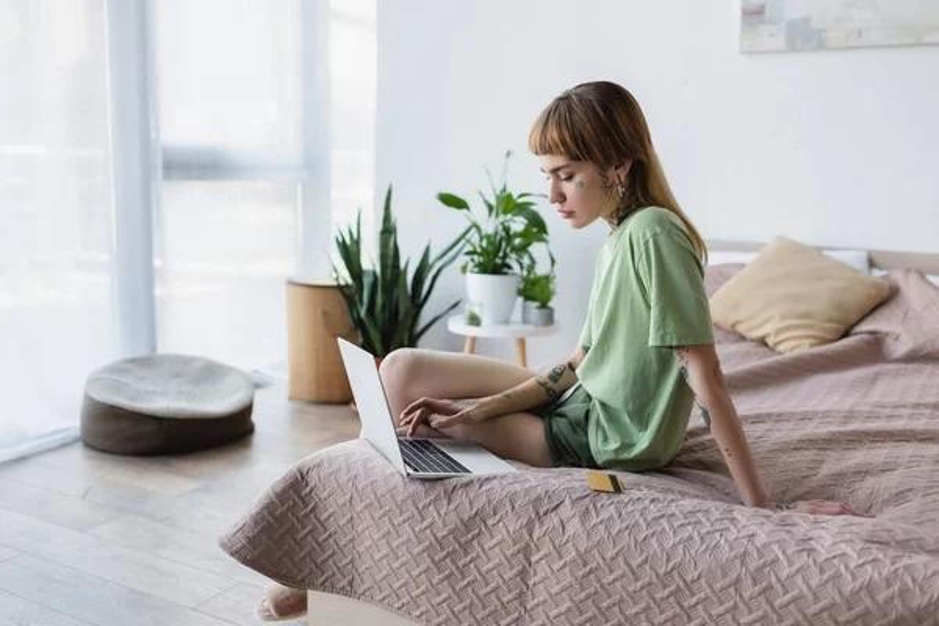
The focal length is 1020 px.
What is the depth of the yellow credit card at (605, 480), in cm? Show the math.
Opposite edges: (587, 480), (623, 484)
Actual size ≈ 5.6 cm
Size in the image = √((623 - 587)² + (484 - 480)²) = 36 px
Distance = focal length · actual size / size in the image = 1020 · 5.6 / 36 = 158.7 cm
